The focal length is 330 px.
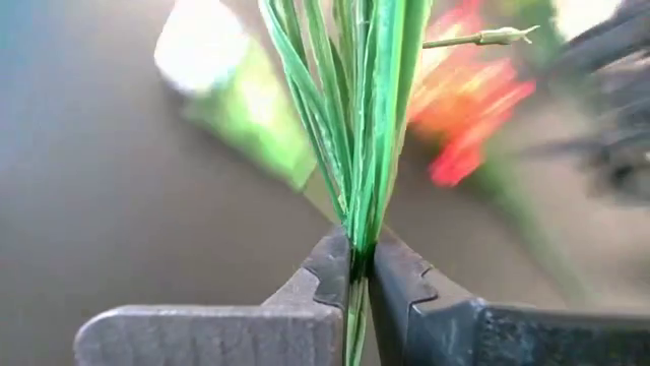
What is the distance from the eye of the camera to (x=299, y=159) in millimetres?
256

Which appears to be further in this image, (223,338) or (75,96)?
(75,96)

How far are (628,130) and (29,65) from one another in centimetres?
43.4

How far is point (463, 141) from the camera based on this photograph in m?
0.313

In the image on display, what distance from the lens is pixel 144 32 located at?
0.240 metres

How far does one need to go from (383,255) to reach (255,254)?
16.0cm

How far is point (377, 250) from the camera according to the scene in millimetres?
84

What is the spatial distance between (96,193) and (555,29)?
681mm

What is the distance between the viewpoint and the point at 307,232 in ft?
0.810

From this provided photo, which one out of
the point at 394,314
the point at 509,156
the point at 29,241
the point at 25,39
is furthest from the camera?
the point at 509,156

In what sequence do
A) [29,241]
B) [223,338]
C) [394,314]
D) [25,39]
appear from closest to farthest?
[223,338]
[394,314]
[29,241]
[25,39]

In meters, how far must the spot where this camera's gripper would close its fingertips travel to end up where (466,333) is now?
0.070

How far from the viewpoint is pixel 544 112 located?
1.573 ft

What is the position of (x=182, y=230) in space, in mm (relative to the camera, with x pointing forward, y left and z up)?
(209, 92, -28)

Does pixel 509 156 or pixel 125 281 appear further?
pixel 509 156

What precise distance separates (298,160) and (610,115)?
0.269 meters

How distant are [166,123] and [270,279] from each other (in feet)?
0.422

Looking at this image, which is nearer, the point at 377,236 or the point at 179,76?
the point at 377,236

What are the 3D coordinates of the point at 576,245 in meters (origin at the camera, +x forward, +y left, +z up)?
(0.410, -0.314, -0.075)

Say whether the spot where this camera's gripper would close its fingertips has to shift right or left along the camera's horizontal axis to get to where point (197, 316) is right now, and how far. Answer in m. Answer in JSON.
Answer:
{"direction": "left", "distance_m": 0.024}

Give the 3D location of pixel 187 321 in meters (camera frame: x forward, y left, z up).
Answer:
(0.034, 0.015, -0.014)

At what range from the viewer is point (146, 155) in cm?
21.3

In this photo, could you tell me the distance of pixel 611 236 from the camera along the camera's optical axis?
0.458 meters

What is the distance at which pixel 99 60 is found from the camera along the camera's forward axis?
0.718 ft

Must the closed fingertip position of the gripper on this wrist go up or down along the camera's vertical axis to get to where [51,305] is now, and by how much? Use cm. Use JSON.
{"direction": "down", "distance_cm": 4.3}

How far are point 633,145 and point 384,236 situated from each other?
29.1 cm

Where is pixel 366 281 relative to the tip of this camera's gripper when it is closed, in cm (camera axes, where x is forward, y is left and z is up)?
(-1.9, -0.1, -0.7)
